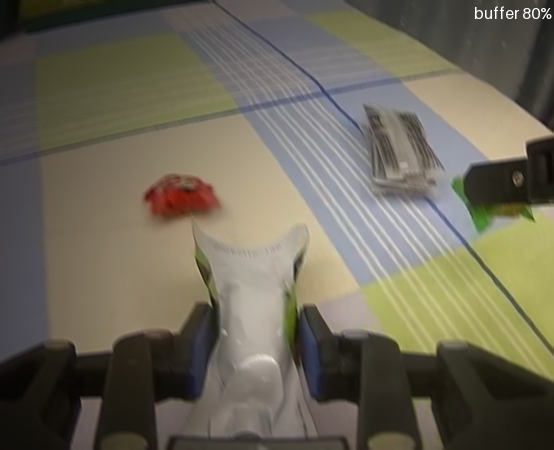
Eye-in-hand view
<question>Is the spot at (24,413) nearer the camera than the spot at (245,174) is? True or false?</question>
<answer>true</answer>
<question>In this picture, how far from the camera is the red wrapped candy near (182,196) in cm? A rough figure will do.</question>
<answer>Close to 24 cm.</answer>
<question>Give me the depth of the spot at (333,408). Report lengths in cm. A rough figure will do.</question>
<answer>It's roughly 17 cm from the lens.</answer>
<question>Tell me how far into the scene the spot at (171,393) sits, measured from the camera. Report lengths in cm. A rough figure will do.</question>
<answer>About 10 cm from the camera.</answer>
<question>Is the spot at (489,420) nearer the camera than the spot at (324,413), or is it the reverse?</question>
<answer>I'd say the spot at (489,420).</answer>
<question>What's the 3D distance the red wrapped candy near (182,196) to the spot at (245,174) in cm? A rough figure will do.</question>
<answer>approx 5 cm</answer>
